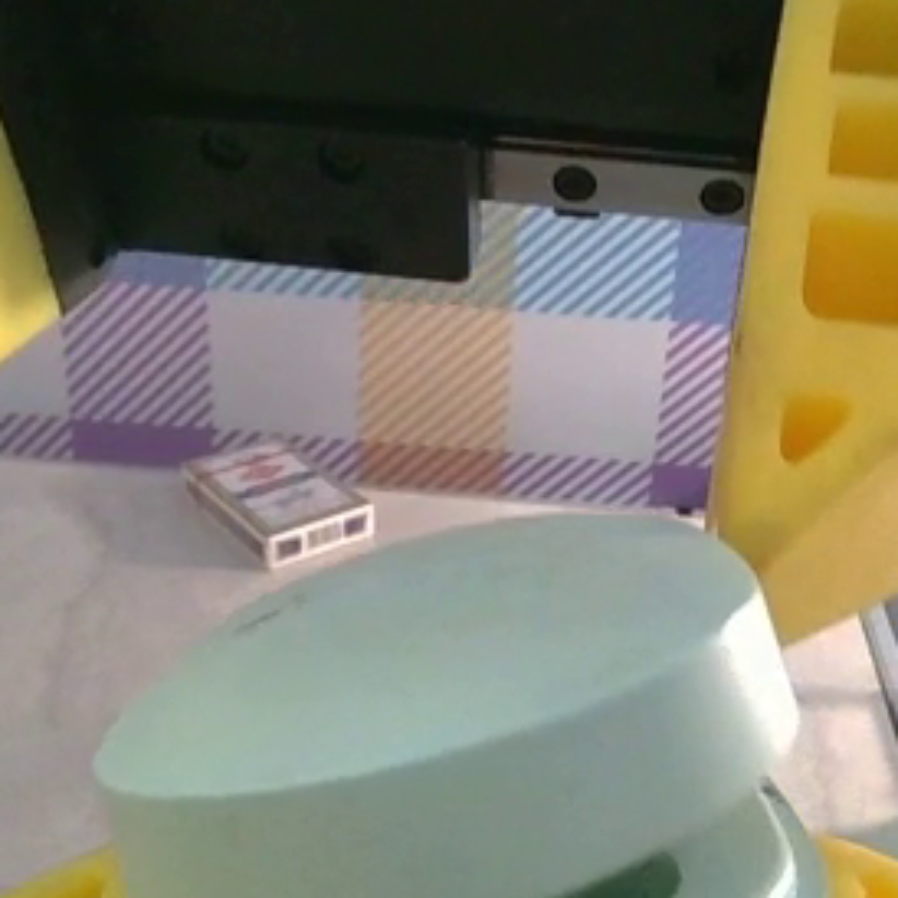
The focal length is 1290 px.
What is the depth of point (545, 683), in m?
0.061
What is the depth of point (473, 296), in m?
0.723
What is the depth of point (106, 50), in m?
0.164
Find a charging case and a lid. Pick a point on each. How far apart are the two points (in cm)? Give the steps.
Charging case: at (476, 893), depth: about 5.6 cm
Lid: at (440, 732), depth: about 5.8 cm
Offset across the image: about 0.7 cm
Depth offset = 5.8 - 5.6 = 0.2 cm
Total distance = sqrt(offset across the image^2 + depth offset^2) = sqrt(0.7^2 + 0.2^2) = 0.7 cm
